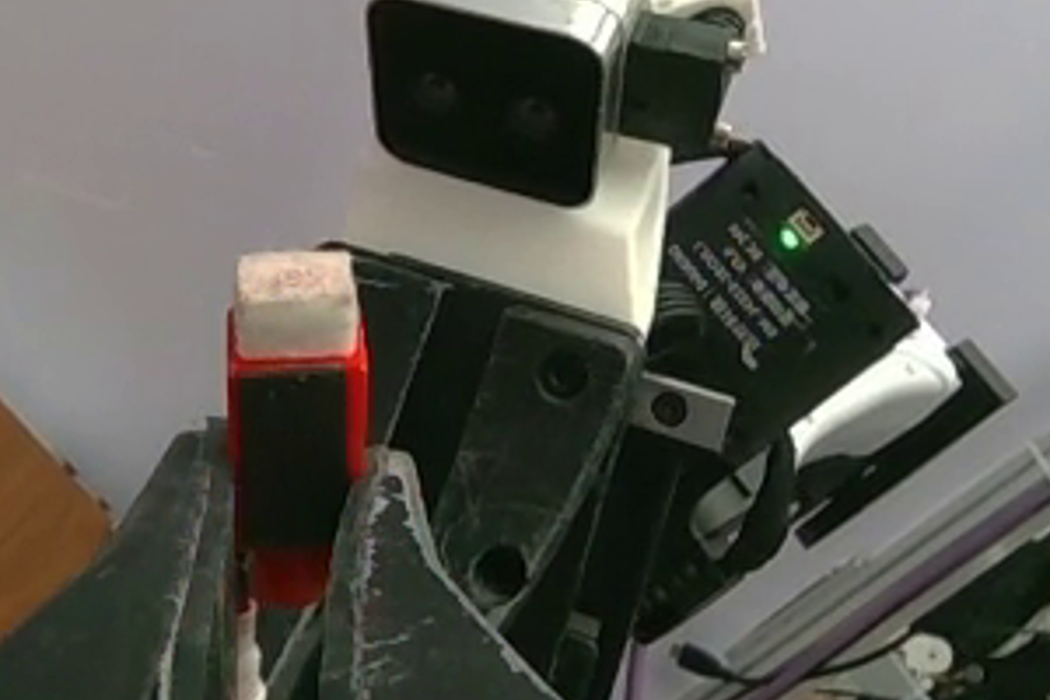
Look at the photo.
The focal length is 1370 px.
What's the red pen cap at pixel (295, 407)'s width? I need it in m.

Somewhere near 0.014 m.

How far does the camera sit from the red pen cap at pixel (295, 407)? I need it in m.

Roughly 0.135 m.

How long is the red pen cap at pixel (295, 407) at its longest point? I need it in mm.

38 mm, roughly.

